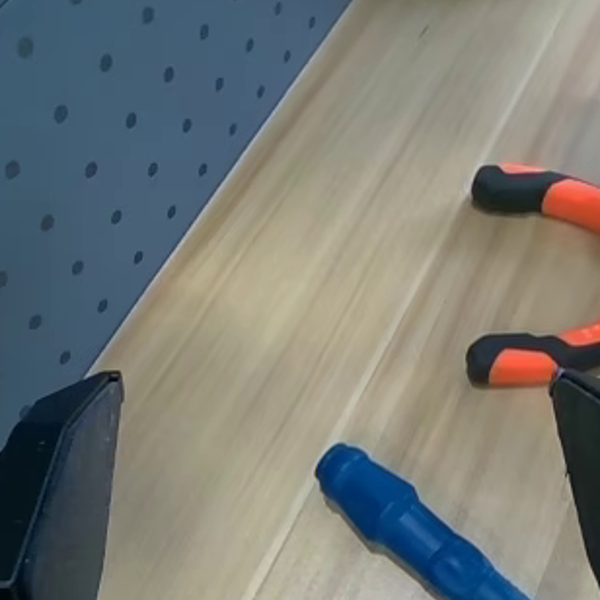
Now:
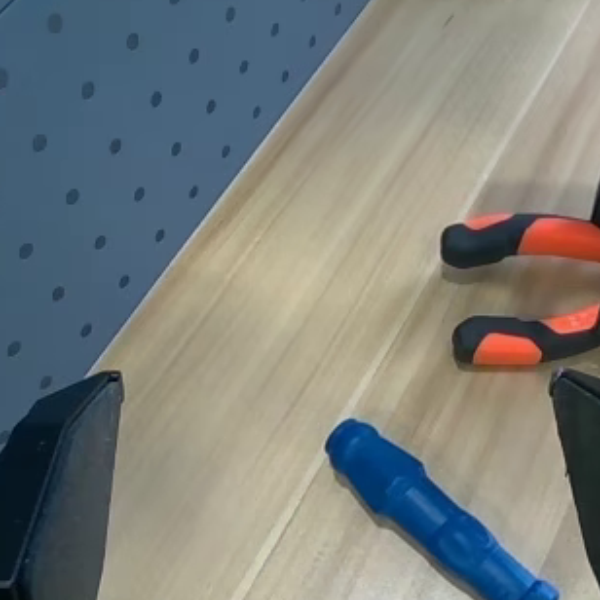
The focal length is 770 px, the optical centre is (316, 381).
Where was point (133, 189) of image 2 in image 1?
[110, 211]
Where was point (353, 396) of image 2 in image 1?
[341, 419]
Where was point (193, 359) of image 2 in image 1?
[176, 383]
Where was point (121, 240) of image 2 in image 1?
[99, 263]
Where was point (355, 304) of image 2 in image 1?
[340, 323]
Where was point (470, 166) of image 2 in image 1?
[451, 179]
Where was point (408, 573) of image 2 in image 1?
out of view
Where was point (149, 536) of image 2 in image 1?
[136, 568]
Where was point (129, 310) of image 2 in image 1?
[109, 334]
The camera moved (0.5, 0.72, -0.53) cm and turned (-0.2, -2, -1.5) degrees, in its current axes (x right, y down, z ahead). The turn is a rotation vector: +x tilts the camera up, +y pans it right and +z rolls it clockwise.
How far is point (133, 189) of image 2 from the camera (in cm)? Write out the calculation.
Same point in image 1: (110, 211)
Lens distortion: small
Without the rotation = (110, 211) rotated by (0.2, 2, 1.5) degrees = (143, 205)
Disparity in y = 205 - 189 = 16 px
Pixels from centre = 205 - 381 = -176 px
Depth = (focal length * move down - pixels from centre * move ahead) / disparity = (770 * 0.72 - (-176) * (-0.53)) / 16 = (554.4 - 93.28) / 16 = 461.12 / 16 = 28.8 cm
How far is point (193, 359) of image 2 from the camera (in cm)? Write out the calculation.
Same point in image 1: (176, 383)
Lens distortion: small
Without the rotation = (176, 383) rotated by (0.2, 2, 1.5) degrees = (204, 377)
Disparity in y = 377 - 359 = 18 px
Pixels from centre = 377 - 381 = -4 px
Depth = (focal length * move down - pixels from centre * move ahead) / disparity = (770 * 0.72 - (-4) * (-0.53)) / 18 = (554.4 - 2.12) / 18 = 552.28 / 18 = 30.7 cm
